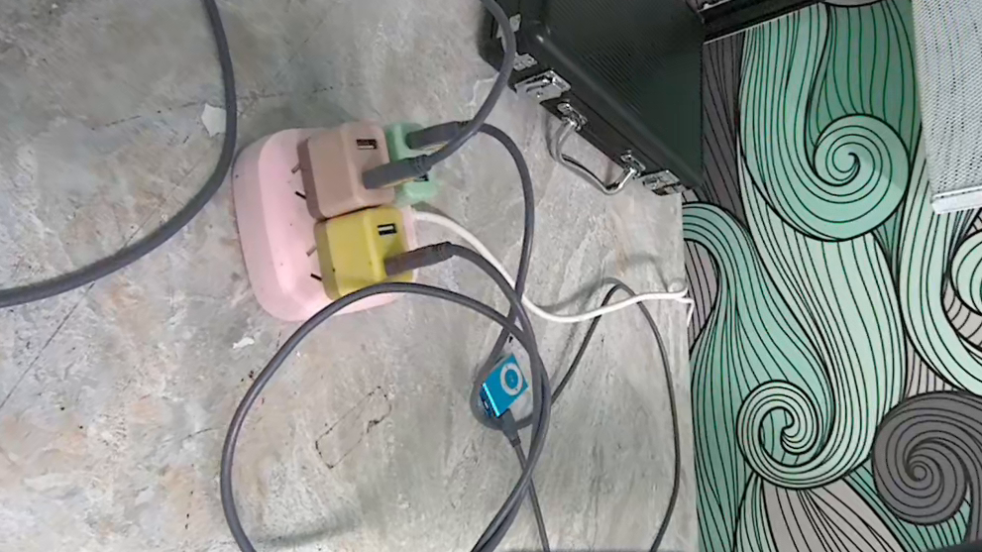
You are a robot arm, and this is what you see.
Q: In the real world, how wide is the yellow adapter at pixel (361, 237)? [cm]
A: 3.6cm
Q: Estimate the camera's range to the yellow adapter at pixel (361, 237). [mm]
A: 341mm
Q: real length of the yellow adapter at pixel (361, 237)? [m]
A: 0.050m
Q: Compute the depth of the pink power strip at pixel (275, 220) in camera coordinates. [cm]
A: 34.5cm
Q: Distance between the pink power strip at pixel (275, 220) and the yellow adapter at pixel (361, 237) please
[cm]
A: 4.7cm
